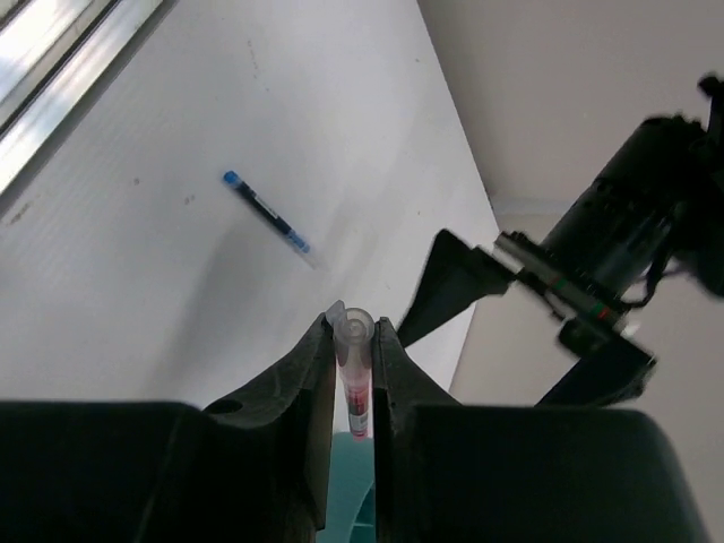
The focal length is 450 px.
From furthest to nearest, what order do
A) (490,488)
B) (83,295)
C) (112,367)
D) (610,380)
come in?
1. (112,367)
2. (83,295)
3. (610,380)
4. (490,488)

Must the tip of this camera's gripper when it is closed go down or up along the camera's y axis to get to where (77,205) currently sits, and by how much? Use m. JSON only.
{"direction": "up", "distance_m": 0.056}

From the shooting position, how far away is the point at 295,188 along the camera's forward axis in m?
0.410

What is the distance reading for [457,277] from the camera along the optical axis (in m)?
0.277

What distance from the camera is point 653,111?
630 millimetres

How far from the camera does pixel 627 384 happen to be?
0.209 m

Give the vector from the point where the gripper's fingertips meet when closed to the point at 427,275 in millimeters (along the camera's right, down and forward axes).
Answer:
(40, -15, 127)

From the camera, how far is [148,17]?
282 millimetres

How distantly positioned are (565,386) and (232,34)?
33.1 centimetres

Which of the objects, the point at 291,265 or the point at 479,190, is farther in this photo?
the point at 479,190

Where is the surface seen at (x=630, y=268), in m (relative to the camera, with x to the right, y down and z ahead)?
(0.145, 0.000, 0.248)

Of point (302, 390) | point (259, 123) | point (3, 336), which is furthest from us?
point (259, 123)

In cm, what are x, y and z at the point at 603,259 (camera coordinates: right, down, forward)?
(12.8, -0.5, 24.5)

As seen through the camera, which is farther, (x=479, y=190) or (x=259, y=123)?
(x=479, y=190)

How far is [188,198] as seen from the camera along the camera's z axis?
1.048ft

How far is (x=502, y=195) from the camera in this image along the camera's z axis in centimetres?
92.3

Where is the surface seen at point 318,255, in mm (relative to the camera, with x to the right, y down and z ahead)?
(-54, -13, 449)

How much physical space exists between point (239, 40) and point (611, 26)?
0.466 metres

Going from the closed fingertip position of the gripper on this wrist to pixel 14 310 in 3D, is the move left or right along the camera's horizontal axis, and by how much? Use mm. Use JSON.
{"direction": "left", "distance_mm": 190}

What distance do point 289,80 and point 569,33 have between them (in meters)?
0.403

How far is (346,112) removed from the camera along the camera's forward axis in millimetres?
460

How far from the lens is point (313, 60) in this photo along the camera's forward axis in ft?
1.344

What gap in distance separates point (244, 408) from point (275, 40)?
0.370 meters

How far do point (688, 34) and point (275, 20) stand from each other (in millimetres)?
490

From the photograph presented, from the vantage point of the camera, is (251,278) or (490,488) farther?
(251,278)

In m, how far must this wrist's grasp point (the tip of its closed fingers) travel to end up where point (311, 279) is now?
0.301

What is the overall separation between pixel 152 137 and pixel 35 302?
123 mm
